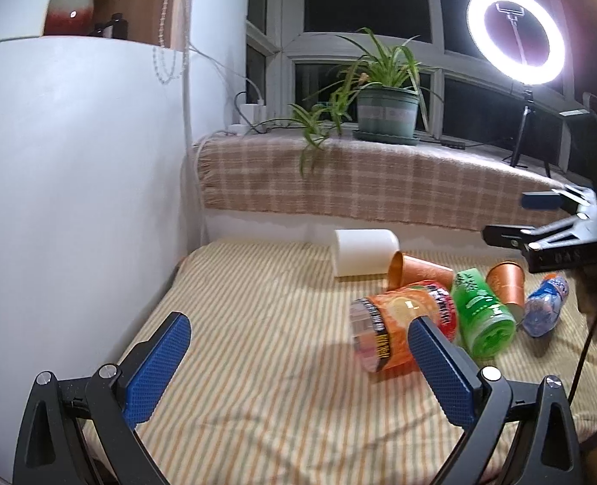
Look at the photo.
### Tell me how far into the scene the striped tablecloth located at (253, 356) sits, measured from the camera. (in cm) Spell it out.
twenty-seven centimetres

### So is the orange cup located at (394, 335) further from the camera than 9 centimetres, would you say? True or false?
true

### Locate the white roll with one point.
(364, 254)

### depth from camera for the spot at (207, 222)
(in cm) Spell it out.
fifty-three centimetres

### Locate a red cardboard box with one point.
no red cardboard box visible

